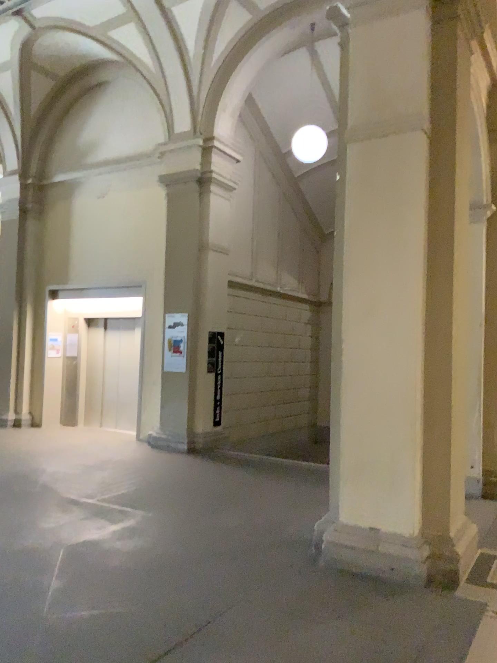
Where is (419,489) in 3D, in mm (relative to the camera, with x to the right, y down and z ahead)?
(1193, 1123, 3877)

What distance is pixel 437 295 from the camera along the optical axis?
393cm

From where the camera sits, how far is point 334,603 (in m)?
3.34

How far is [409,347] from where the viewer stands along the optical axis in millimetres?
3848

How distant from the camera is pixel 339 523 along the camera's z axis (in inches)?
160

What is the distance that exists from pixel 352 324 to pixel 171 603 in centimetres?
223

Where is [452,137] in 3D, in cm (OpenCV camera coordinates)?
(154, -145, 417)

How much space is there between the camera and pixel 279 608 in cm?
325

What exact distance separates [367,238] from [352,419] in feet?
4.40

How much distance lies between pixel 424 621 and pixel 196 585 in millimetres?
1387

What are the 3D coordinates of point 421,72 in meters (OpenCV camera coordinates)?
(1.24, -1.84, 3.95)

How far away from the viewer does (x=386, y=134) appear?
401 cm

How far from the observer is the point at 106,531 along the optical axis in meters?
4.48

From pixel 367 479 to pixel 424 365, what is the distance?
912mm

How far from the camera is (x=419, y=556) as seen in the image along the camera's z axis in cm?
376

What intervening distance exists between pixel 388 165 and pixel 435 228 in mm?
562

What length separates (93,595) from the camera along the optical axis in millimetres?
3318
